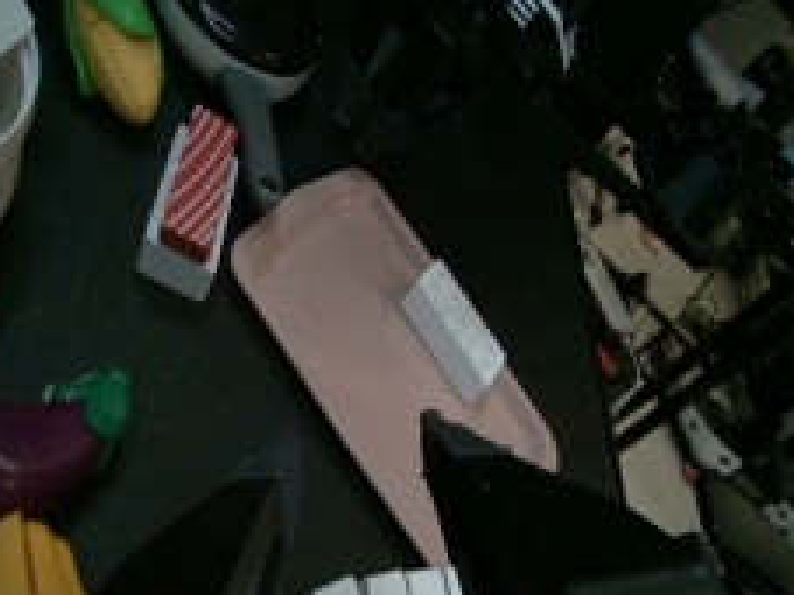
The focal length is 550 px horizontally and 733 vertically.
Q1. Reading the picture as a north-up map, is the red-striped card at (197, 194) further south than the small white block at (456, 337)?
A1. no

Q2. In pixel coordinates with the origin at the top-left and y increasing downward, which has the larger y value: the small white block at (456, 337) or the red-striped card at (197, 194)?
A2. the small white block

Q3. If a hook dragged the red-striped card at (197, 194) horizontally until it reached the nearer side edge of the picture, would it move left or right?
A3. left

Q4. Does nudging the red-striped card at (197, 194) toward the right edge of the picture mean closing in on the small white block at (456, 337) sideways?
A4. yes

